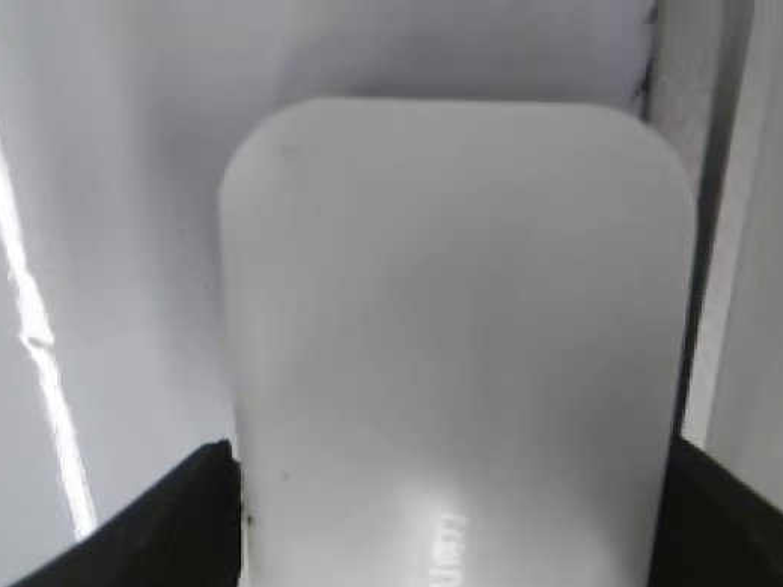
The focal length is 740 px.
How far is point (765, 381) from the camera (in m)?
0.141
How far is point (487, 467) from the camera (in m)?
0.105
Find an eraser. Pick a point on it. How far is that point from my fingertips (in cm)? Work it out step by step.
Where the fingertips would meet: pixel (437, 488), depth ≈ 12.1 cm
Eraser: pixel (450, 468), depth ≈ 10.5 cm
Forward = object depth - fingertip depth = 10.5 - 12.1 = -1.6 cm
Right of the fingertips ≈ 0.2 cm
Down from the fingertips ≈ -0.6 cm
Total distance = √(forward² + right² + down²) = √((-1.6)² + 0.2² + (-0.6)²) = 1.7 cm
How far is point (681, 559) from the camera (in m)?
0.102
